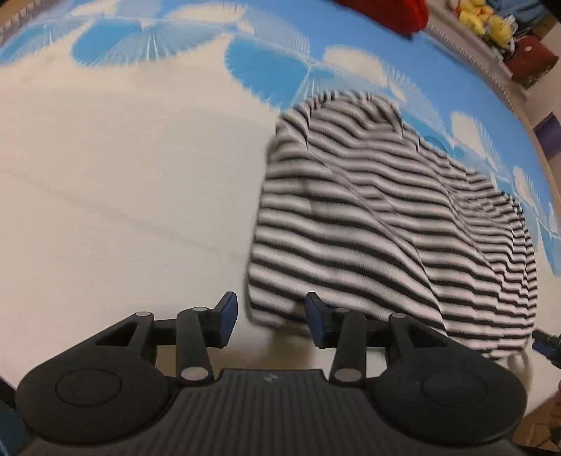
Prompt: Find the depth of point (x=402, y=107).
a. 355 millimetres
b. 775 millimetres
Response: a

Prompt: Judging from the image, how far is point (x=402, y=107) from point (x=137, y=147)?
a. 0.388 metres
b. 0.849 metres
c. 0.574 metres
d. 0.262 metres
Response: a

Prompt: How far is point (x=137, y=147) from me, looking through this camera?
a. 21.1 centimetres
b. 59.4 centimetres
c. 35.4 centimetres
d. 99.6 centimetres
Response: a

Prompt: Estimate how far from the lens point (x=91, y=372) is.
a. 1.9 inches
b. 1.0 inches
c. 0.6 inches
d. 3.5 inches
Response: a

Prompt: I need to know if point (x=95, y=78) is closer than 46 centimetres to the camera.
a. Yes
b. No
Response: a

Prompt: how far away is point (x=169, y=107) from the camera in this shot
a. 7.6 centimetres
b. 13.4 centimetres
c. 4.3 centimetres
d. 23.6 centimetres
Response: d

